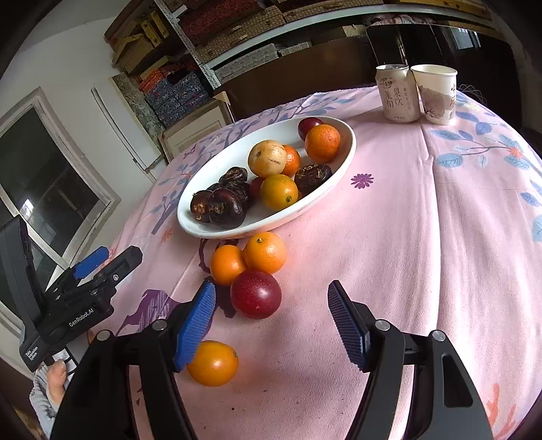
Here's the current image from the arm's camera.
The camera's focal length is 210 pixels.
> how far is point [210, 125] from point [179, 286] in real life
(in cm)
approximately 121.5 cm
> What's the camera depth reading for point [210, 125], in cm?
approximately 115.5 cm
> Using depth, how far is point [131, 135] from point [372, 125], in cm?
approximately 156.0 cm
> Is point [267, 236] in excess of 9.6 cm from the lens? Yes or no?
yes
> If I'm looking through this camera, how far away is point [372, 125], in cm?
approximately 27.2 cm
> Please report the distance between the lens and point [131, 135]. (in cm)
approximately 115.0 cm
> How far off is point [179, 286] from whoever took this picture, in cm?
approximately 22.6 cm
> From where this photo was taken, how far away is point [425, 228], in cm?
approximately 13.8 cm
